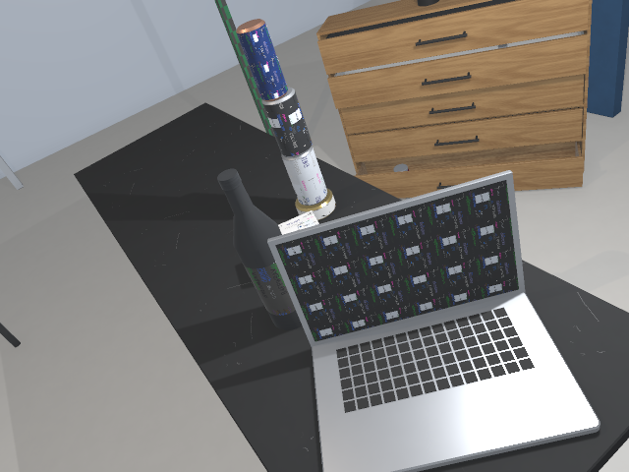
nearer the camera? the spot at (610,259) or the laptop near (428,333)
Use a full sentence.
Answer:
From the camera's viewpoint, the closer of the spot at (610,259) and the laptop near (428,333) is the laptop near (428,333).
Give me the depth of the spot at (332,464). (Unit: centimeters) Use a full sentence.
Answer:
The camera depth at the spot at (332,464) is 65.1 centimetres.
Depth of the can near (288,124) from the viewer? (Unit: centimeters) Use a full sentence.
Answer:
The camera's distance to the can near (288,124) comes out to 95.1 centimetres.
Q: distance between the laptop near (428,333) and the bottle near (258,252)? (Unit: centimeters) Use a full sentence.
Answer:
Going straight from the laptop near (428,333) to the bottle near (258,252) covers 28.4 centimetres.
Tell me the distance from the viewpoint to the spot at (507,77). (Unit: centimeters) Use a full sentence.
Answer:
The z-distance from the camera to the spot at (507,77) is 169.3 centimetres.
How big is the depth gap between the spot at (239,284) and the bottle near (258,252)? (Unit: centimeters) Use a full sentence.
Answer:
The offset in depth of the spot at (239,284) relative to the bottle near (258,252) is 24.3 centimetres.
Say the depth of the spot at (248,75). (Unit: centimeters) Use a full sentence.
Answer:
The z-distance from the camera to the spot at (248,75) is 215.8 centimetres.
